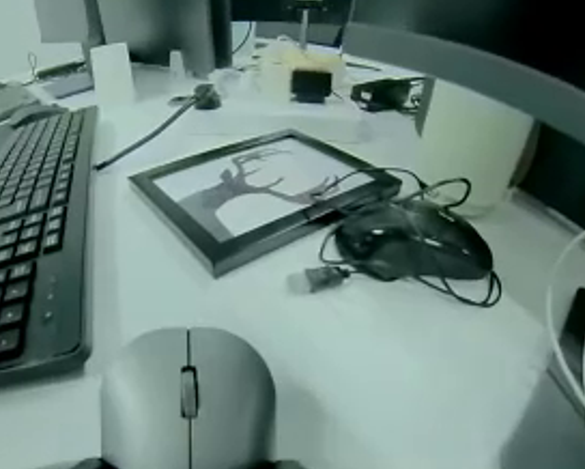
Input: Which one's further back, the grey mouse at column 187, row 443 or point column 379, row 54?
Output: point column 379, row 54
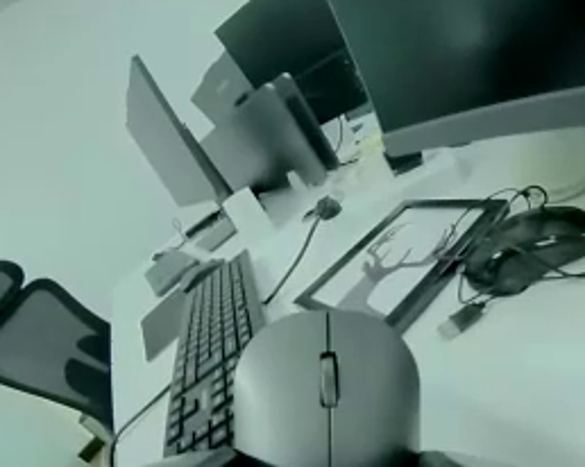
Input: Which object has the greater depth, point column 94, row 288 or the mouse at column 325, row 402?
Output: point column 94, row 288
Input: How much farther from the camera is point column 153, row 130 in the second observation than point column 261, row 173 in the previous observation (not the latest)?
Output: 49.3 centimeters
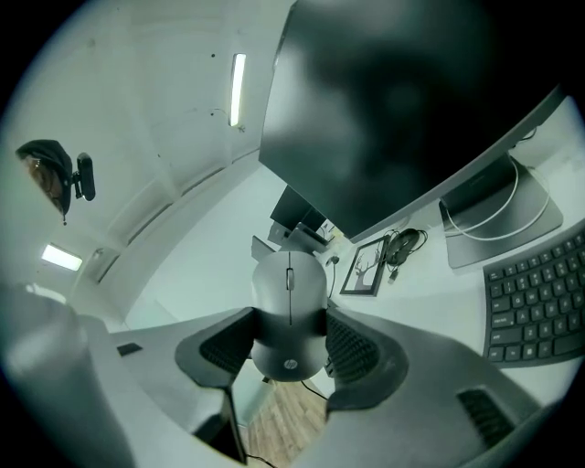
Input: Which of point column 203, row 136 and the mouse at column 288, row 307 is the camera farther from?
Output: point column 203, row 136
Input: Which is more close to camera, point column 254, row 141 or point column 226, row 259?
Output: point column 226, row 259
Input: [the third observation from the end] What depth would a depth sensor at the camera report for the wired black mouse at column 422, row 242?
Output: 22.0 centimeters
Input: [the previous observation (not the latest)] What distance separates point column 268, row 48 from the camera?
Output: 83.0 centimeters
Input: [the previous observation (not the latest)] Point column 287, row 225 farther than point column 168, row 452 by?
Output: 41.6 centimeters
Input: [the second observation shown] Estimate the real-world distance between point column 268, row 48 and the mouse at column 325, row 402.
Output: 90.9 centimeters
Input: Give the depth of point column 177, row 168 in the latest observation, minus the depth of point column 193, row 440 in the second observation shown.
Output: 175.4 centimeters
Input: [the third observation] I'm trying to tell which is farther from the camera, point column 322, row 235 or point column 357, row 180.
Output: point column 322, row 235
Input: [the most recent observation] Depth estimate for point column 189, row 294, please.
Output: 164.5 centimeters
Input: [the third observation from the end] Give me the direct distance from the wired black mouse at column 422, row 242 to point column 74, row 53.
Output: 171.3 centimeters
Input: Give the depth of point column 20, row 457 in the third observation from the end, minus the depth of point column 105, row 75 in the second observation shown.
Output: -175.1 centimeters
